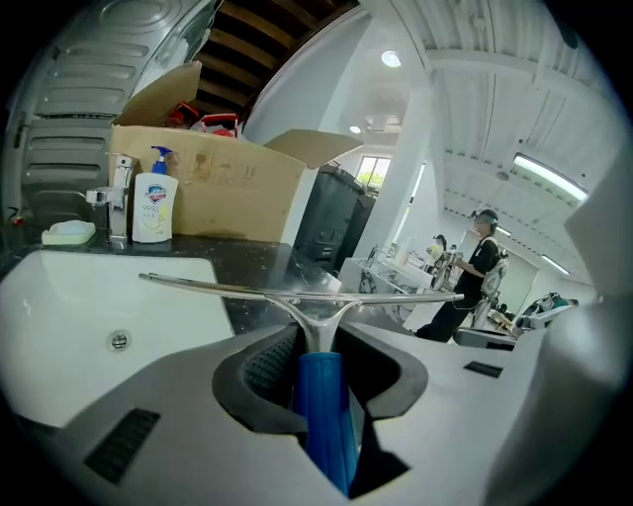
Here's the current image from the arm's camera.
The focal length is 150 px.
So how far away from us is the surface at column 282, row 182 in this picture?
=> 0.422 meters.
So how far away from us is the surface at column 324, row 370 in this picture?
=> 0.072 meters.
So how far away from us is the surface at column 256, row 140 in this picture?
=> 1.219 meters.
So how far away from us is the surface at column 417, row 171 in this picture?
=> 1.157 meters.
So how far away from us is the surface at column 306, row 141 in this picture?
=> 0.594 meters.
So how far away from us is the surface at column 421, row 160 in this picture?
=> 1.146 meters.
